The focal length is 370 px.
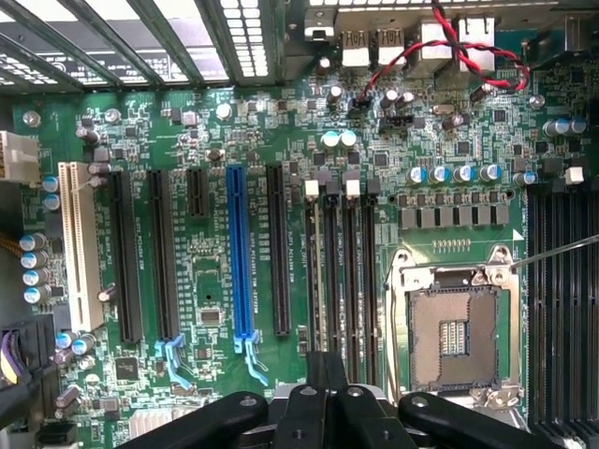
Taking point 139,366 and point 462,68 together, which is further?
point 139,366

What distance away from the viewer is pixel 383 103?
0.194 meters

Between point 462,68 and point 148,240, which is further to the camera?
point 148,240

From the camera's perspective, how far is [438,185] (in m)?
0.202

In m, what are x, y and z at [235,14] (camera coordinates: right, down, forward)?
(-0.021, -0.072, 0.123)

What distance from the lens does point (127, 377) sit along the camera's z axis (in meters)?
0.202

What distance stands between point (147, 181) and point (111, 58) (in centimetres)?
6.8

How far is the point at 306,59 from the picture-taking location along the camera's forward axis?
0.638 ft

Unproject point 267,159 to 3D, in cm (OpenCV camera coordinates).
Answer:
(-1.7, -3.7, 19.8)

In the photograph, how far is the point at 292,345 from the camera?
0.671 ft

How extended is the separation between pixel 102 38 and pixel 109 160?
72 mm

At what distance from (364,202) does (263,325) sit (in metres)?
0.087

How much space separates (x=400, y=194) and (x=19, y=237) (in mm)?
205

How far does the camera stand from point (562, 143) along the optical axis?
0.666 feet

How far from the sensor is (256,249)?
0.201 meters

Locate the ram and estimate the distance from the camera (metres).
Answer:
(315,270), 0.202 metres

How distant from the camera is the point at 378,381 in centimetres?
20.6

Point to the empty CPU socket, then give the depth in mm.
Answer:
(456, 327), 206 mm

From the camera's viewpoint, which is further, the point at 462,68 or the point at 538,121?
the point at 538,121
